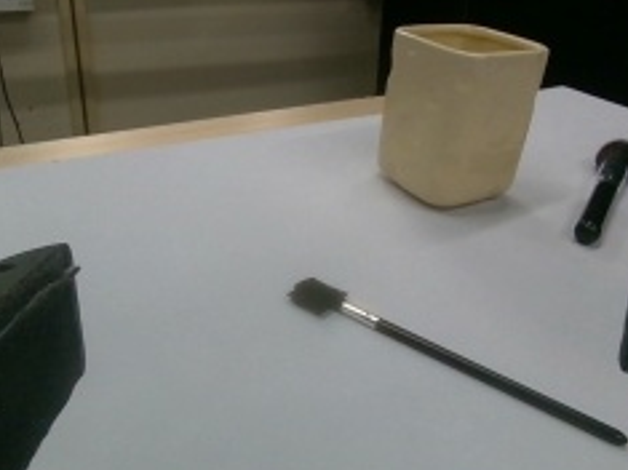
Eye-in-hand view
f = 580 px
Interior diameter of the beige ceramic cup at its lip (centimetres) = 8.1cm
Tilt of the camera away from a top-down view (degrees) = 59°
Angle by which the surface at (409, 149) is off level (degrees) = 88°
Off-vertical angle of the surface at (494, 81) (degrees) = 2°
